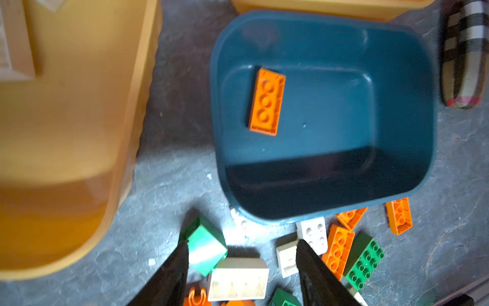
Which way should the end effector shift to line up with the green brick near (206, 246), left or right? Left
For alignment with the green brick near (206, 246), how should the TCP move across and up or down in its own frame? 1.4 in to the left, 2.5 in down
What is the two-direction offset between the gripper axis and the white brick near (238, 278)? 0.2 in to the left, 4.3 in down
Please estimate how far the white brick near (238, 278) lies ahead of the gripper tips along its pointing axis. 1.8 in
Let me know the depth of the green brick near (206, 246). 6.5 in
